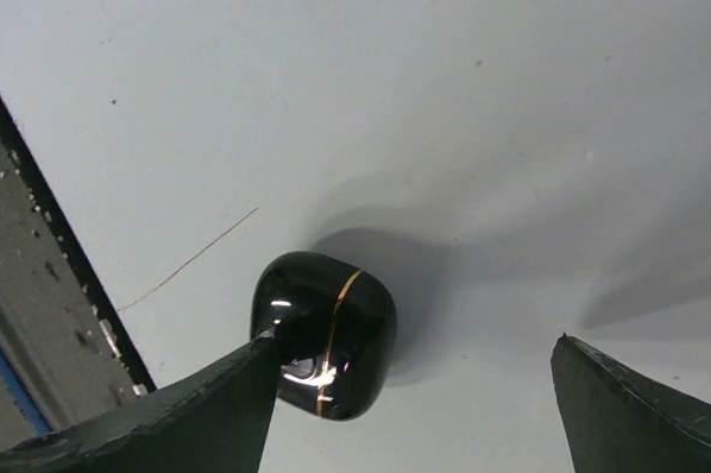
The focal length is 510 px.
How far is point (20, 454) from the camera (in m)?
0.064
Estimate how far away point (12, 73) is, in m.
0.157
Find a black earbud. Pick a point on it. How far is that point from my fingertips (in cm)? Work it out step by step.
Where the fingertips would meet: pixel (415, 346), depth ~ 14.9 cm
Black earbud: pixel (322, 306), depth ~ 14.2 cm
Forward = object depth - fingertip depth = 14.2 - 14.9 = -0.7 cm
Right of the fingertips ~ -2.6 cm
Down from the fingertips ~ -1.2 cm
Straight-line distance = sqrt(forward**2 + right**2 + down**2) = sqrt((-0.7)**2 + (-2.6)**2 + (-1.2)**2) = 2.9 cm
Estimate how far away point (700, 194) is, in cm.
13.2
